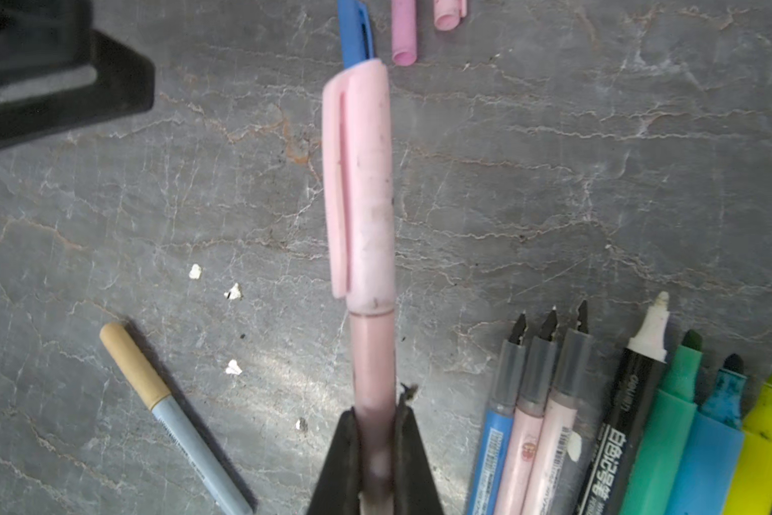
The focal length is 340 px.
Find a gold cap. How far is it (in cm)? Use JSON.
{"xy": [135, 363], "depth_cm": 20.4}
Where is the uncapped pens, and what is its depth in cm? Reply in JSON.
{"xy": [709, 459], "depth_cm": 13.4}
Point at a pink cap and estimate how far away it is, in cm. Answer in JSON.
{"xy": [363, 178], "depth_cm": 7.9}
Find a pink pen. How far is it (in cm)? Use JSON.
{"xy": [370, 355], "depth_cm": 8.4}
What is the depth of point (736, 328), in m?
0.146
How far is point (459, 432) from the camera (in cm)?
16.9
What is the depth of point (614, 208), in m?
0.161
